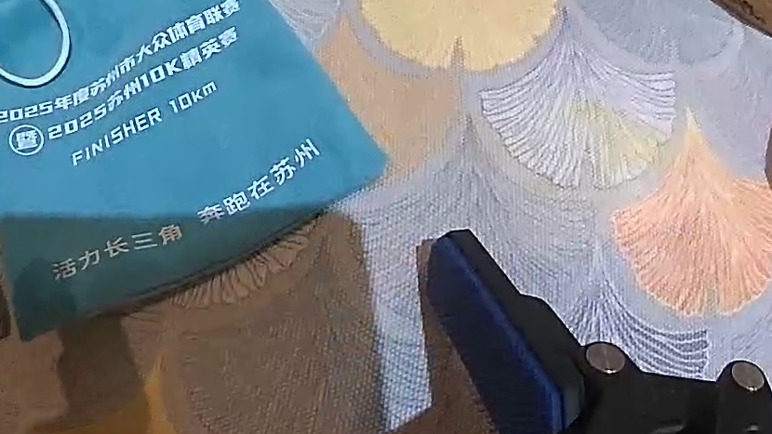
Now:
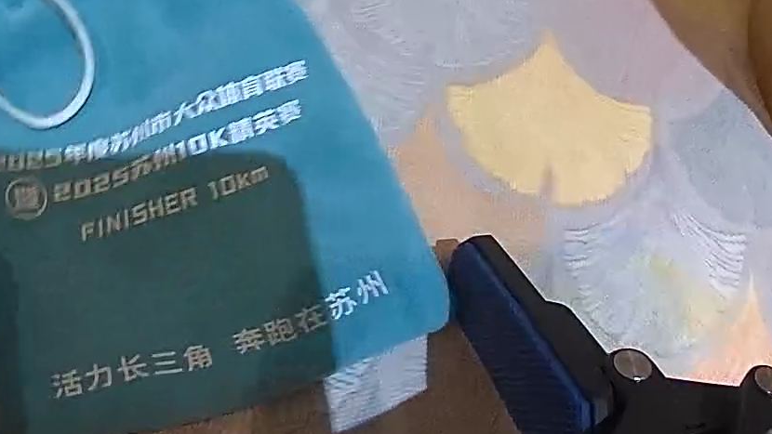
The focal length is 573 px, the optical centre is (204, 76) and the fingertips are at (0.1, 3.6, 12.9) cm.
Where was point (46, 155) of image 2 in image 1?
[40, 107]
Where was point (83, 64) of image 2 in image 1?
[61, 33]
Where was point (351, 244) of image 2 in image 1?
[288, 126]
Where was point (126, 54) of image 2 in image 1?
[95, 19]
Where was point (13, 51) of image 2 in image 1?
[7, 34]
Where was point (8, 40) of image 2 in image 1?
[2, 25]
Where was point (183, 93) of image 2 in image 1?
[142, 38]
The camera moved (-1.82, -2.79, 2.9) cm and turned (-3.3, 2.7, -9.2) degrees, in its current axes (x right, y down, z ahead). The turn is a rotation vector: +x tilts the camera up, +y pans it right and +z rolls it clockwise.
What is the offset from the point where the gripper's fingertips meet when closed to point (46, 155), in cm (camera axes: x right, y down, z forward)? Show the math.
In image 1: (40, 107)
Lens distortion: small
Without the rotation = (40, 107) rotated by (3.3, -2.7, 9.2) degrees = (10, 45)
Shift in y = 45 - 155 = -110 px
Pixels from centre = 45 - 76 = -31 px
Depth = (focal length × move down - pixels from centre × move ahead) / shift = (573 × (-2.79) - (-31) × 2.9) / (-110) = (-1598.67 - (-89.9)) / (-110) = -1508.77 / (-110) = 13.7 cm
Right of the camera = (x - centre x) × depth / focal length = (46 - 204) × 13.7 / 573 = -3.8 cm
Down from the camera = (y - centre y) × depth / focal length = (155 - 76) × 13.7 / 573 = 1.9 cm
Offset = (right, down, depth) - fingertips = (-3.8, 1.9, 13.7) - (0.1, 3.6, 12.9) = (-3.9, -1.7, 0.8) cm
Is that point where the fingertips would close? maybe
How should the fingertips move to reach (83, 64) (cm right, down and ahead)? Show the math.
In image 1: (61, 33)
Lens distortion: small
Without the rotation = (61, 33) rotated by (3.3, -2.7, 9.2) degrees = (43, -26)
Shift in y = -26 - 64 = -90 px
Pixels from centre = -26 - 76 = -102 px
Depth = (focal length × move down - pixels from centre × move ahead) / shift = (573 × (-2.79) - (-102) × 2.9) / (-90) = (-1598.67 - (-295.8)) / (-90) = -1302.87 / (-90) = 14.5 cm
Right of the camera = (x - centre x) × depth / focal length = (83 - 204) × 14.5 / 573 = -3.1 cm
Down from the camera = (y - centre y) × depth / focal length = (64 - 76) × 14.5 / 573 = -0.3 cm
Offset = (right, down, depth) - fingertips = (-3.1, -0.3, 14.5) - (0.1, 3.6, 12.9) = (-3.2, -3.9, 1.6) cm
Is that point where the fingertips would close? no
